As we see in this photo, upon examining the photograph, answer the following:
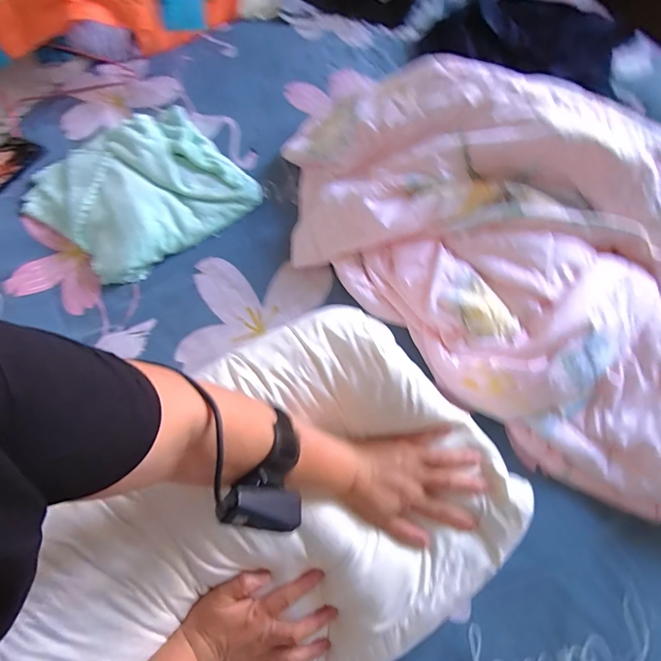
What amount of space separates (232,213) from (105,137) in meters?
0.301

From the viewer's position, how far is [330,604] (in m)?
0.421

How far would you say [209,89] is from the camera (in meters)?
0.838

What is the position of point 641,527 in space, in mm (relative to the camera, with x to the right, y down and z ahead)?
(389, 247, 487)

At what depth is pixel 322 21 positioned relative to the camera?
939 millimetres

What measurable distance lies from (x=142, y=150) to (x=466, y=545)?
0.792 meters

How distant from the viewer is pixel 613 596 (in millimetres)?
465

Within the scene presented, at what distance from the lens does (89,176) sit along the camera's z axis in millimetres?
704

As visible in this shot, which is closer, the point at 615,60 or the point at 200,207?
the point at 200,207

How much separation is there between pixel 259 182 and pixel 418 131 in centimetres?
30.7

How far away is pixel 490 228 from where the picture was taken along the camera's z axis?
0.590 meters

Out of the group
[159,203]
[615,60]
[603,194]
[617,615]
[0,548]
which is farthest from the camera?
[615,60]

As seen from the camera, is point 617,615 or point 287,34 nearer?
point 617,615

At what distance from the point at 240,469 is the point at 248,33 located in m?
1.019

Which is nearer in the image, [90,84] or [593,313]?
[593,313]

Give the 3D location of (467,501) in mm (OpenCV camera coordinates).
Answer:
(151, 189, 428)

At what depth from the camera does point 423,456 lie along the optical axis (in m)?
0.434

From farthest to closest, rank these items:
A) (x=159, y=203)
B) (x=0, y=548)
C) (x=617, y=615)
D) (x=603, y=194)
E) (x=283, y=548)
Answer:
(x=159, y=203) > (x=603, y=194) > (x=617, y=615) > (x=283, y=548) > (x=0, y=548)

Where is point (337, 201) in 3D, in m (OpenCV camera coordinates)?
(0.011, -0.214, 0.645)

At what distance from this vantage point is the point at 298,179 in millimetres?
732

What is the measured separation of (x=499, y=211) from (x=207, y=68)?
72.0cm

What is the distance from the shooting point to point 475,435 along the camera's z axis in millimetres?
444

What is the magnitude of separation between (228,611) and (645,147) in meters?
0.812
